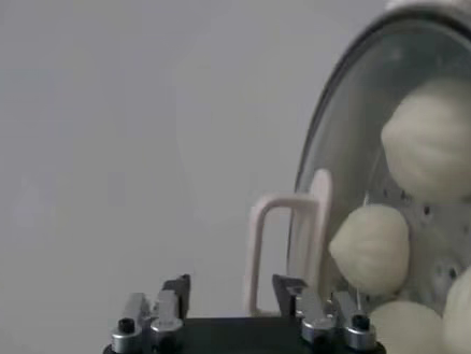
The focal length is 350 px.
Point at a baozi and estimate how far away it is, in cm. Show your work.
Location: (445, 127)
Opposite edges: (444, 79), (444, 201)
Size in pixels = 201 - 79 = 122 px
Actual size ≈ 7.6 cm
Depth = focal length · actual size / size in pixels = 350 · 7.6 / 122 = 21.8 cm
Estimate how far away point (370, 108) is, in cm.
27.3
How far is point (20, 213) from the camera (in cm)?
54.8
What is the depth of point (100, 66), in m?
0.541
